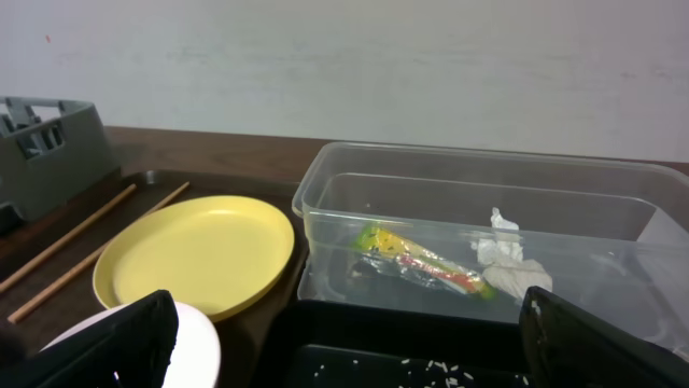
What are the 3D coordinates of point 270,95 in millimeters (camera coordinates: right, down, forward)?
(-123, -169, 607)

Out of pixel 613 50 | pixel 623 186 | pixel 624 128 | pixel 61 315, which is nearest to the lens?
pixel 61 315

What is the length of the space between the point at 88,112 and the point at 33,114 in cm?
12.8

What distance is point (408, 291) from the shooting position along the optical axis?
296 mm

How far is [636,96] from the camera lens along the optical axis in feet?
1.66

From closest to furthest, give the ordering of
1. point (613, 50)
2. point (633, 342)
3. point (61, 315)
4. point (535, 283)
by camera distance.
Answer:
point (633, 342) → point (535, 283) → point (61, 315) → point (613, 50)

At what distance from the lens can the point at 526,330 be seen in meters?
0.09

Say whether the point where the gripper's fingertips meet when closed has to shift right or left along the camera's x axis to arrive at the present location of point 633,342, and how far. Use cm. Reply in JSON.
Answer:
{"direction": "right", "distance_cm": 5.4}

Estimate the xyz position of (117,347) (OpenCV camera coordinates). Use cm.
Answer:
(-4.9, 3.4, 7.5)

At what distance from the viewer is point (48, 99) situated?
20.53 inches

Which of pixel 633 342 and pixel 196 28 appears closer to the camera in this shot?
pixel 633 342

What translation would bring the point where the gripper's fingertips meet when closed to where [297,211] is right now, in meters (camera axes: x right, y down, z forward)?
(-0.032, -0.021, 0.165)

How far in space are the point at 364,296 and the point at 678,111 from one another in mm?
554

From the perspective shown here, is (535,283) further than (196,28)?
No

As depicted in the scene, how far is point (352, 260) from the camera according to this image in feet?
0.95

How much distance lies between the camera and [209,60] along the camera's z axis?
597 millimetres

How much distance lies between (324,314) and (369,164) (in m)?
0.16

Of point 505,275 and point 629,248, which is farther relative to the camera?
point 505,275

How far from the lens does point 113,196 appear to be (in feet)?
1.50

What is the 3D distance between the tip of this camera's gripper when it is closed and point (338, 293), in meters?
0.22

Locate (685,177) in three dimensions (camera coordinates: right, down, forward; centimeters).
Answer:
(28.6, -1.3, 28.8)

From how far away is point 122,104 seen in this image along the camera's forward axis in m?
0.67

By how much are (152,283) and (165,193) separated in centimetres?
17.8

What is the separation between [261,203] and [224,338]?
168mm

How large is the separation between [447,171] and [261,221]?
0.21 m

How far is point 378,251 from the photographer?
10.95 inches

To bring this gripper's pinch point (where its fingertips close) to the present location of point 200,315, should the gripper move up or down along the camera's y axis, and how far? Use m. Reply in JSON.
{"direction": "down", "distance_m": 0.049}
